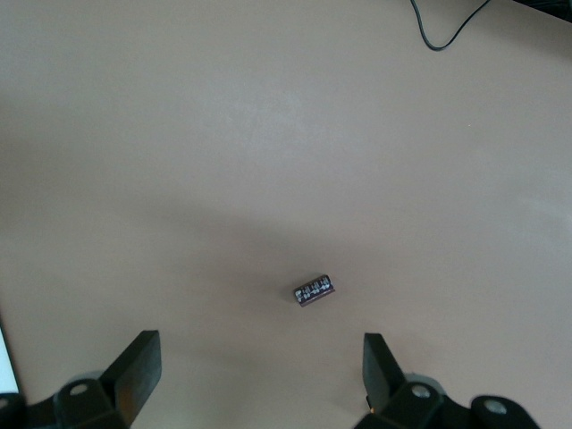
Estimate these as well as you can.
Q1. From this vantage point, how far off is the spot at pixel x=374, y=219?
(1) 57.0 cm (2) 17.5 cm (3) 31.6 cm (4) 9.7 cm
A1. (1)

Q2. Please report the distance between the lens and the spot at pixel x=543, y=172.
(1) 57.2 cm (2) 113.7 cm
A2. (1)

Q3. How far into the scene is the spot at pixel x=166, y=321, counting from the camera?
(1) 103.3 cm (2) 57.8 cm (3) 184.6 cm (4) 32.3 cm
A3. (2)

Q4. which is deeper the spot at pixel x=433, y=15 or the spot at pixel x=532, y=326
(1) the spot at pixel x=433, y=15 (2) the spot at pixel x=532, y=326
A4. (2)

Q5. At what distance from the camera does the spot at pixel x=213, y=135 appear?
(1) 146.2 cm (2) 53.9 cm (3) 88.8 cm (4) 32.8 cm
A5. (2)

